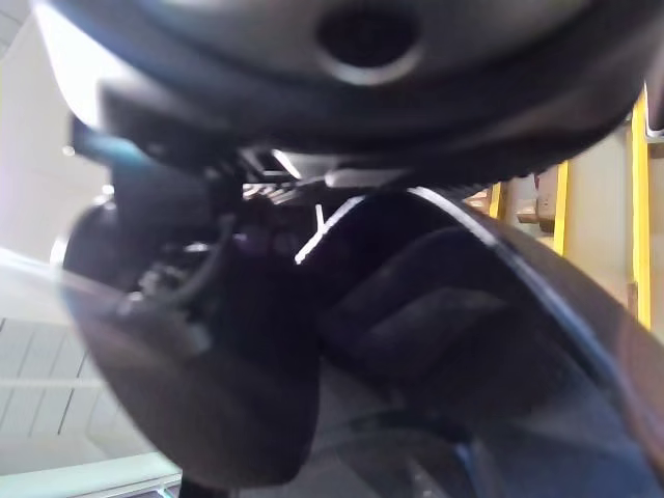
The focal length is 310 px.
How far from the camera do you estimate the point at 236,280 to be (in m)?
0.06

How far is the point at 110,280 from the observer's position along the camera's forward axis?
0.06m

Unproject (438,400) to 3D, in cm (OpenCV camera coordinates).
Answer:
(2.4, 3.5, 7.6)

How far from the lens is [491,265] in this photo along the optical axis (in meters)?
0.07

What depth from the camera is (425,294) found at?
80mm

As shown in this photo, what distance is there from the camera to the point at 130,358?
0.06m

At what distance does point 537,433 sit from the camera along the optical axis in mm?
65

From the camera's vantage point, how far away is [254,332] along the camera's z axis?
0.221ft

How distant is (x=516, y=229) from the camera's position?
0.246 ft

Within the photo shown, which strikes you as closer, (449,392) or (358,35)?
(358,35)

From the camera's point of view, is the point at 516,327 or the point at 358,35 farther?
the point at 516,327

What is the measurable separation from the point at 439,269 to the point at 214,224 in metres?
0.05

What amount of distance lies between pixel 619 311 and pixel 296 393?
73mm

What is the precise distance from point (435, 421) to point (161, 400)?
60mm

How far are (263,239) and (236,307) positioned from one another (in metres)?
0.01

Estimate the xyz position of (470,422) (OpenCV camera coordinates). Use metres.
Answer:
(0.030, 0.038, 0.072)

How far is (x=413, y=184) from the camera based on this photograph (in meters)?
0.07

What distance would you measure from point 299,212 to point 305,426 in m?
0.05

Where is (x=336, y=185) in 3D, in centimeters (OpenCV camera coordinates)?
(0.0, -1.4, 6.4)

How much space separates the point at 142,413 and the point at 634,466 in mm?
93
